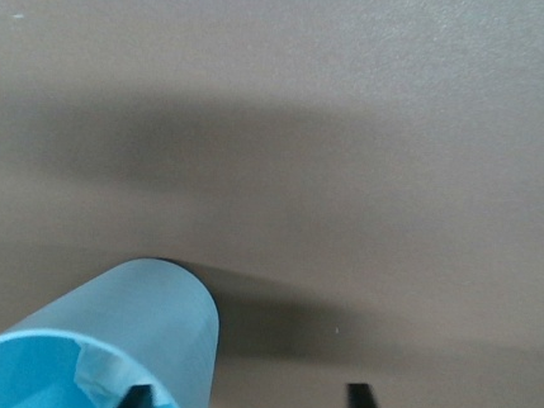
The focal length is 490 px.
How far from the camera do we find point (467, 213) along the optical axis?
0.627 ft

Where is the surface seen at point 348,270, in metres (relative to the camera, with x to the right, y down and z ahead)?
(0.032, 0.028, 0.203)

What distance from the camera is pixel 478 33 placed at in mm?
174

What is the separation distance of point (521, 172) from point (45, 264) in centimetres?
20.2

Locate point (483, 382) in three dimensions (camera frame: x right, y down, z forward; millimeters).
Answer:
(93, 78, 209)

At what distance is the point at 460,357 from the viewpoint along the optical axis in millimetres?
207

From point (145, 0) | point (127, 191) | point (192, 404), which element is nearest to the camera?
point (192, 404)

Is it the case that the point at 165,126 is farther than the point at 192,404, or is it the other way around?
the point at 165,126

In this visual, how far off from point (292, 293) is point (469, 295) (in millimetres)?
74

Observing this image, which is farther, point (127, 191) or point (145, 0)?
point (127, 191)

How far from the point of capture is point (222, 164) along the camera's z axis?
0.197m

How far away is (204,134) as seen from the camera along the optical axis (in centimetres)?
19.5

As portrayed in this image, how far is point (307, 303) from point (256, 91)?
0.090 m

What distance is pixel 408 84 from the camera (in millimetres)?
181

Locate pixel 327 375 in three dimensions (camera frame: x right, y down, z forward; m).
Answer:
(0.025, 0.077, 0.217)

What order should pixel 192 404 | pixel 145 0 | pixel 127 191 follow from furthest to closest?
pixel 127 191 > pixel 145 0 > pixel 192 404

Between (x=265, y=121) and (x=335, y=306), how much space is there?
0.271 feet

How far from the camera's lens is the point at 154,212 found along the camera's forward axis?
20.5cm

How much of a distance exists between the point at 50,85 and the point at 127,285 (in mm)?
86

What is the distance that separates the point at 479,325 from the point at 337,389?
0.224ft

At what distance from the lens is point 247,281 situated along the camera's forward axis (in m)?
0.209

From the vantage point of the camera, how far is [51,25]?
19.0cm

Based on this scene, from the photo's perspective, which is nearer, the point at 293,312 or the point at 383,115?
the point at 383,115
